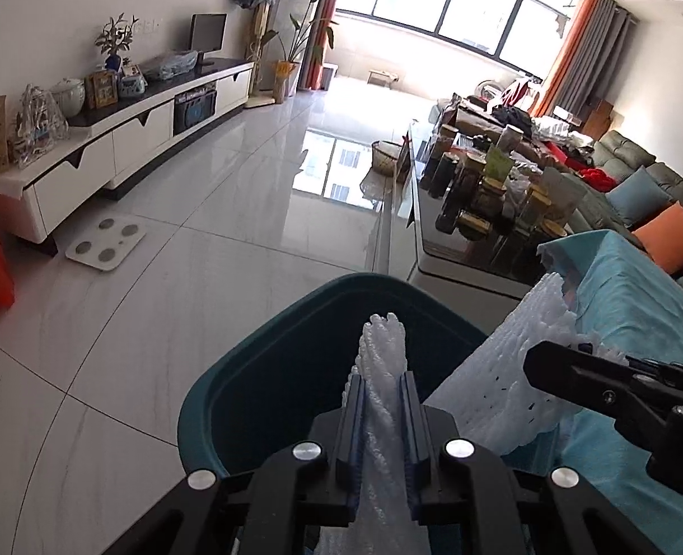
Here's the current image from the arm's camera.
does the surface at (273, 36) exceed 4 feet in distance from the camera
Answer yes or no. Yes
Where along the depth axis is the surface at (289, 478), counting from the camera, in feet? 0.2 feet
Depth of the surface at (525, 153) from the viewer, in feet? 6.6 feet
Tell me how much more distant the surface at (319, 99) is than the surface at (575, 266). In feet, please. 8.9 feet
